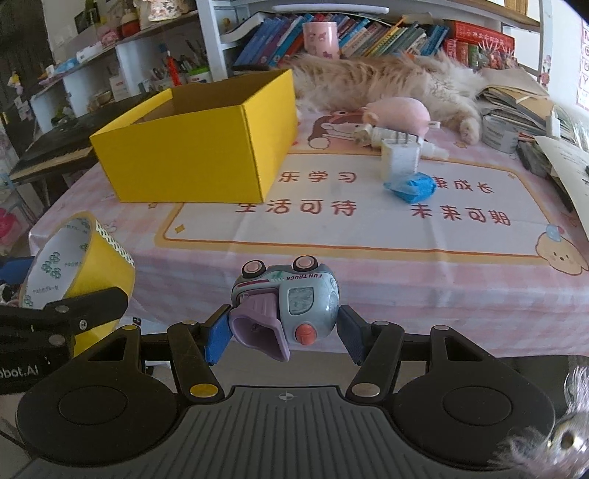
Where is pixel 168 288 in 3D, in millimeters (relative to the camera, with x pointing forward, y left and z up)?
(305, 138, -52)

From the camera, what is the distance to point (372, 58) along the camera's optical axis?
480 millimetres

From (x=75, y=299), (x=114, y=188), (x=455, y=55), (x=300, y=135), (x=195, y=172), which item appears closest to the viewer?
(x=75, y=299)

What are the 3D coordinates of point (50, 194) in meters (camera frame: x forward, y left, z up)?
(1.052, 1.245, 0.268)

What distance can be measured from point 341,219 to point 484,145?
365 mm

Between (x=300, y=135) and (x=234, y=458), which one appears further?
(x=300, y=135)

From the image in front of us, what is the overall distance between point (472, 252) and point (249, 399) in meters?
0.257

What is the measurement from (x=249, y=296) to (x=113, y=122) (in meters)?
0.356

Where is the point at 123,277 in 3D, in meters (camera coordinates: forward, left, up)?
(0.138, 0.092, -0.018)

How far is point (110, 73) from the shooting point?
936 millimetres

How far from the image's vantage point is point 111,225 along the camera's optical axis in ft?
1.069

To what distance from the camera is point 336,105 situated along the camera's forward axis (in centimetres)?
50.4

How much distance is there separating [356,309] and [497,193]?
256mm

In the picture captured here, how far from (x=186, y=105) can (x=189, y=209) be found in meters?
0.252

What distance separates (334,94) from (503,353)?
53.2cm

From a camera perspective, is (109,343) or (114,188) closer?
(109,343)

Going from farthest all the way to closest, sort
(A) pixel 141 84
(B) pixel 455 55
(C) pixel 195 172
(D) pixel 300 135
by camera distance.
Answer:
(A) pixel 141 84 > (B) pixel 455 55 > (D) pixel 300 135 > (C) pixel 195 172

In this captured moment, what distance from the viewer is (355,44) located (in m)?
0.586

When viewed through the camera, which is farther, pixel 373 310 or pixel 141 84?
pixel 141 84

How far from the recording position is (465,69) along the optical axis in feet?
1.370

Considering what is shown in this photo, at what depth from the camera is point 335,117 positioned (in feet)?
1.612

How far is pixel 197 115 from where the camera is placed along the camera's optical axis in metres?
0.239

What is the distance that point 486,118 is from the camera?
38.3 cm
